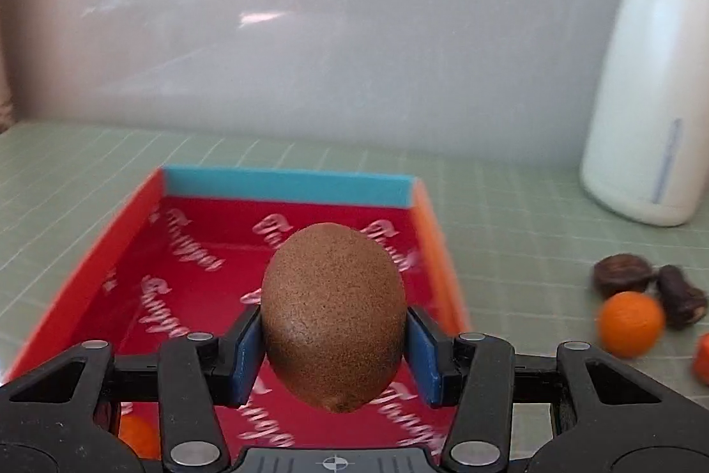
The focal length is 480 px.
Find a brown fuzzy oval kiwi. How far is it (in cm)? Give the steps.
Location: (334, 302)
Opposite edges: (262, 314), (405, 320)
Size in pixels = √((405 − 262)² + (320 − 314)²) = 143 px
True size ≈ 3.8 cm
Distance from the camera = focal length × true size / size in pixels = 480 × 3.8 / 143 = 12.8 cm
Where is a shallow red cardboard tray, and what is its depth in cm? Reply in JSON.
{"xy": [181, 259], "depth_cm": 29.4}
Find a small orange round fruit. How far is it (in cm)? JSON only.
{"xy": [632, 319], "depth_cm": 21.4}
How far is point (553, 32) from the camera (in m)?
0.427
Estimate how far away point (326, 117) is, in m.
0.512
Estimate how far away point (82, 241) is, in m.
0.307
